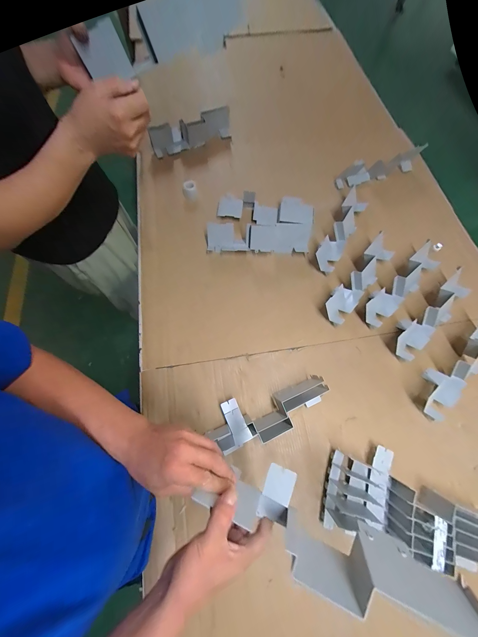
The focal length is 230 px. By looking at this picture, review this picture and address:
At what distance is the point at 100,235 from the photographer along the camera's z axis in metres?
0.568

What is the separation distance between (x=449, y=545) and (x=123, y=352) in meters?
1.469

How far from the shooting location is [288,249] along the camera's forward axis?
76.8 cm

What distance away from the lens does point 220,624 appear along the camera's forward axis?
45.1 centimetres

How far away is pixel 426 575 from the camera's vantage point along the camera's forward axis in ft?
0.862

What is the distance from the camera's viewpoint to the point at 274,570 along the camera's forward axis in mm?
477

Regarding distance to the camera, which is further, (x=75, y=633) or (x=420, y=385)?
(x=420, y=385)

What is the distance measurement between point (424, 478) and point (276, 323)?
488 mm

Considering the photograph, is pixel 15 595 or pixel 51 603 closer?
pixel 15 595

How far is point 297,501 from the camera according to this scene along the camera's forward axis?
526 mm

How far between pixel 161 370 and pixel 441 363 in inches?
30.50

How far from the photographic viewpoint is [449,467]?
0.532 metres

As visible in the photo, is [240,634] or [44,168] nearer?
[44,168]

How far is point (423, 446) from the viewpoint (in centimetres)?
54.8

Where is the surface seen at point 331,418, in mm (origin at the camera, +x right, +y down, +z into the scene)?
(233, 253, 579)

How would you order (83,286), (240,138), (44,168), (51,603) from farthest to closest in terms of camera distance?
(240,138)
(83,286)
(44,168)
(51,603)

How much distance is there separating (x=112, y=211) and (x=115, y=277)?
19.4 cm

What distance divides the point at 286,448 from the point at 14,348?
1.859 feet

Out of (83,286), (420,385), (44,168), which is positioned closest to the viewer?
(44,168)

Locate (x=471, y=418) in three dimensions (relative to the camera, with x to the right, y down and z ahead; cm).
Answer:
(58.4, 25.3, 57.6)

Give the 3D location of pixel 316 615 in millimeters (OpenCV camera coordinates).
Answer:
(151, 580, 447)

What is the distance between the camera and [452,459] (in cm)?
54.0

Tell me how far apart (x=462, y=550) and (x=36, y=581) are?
0.662 meters
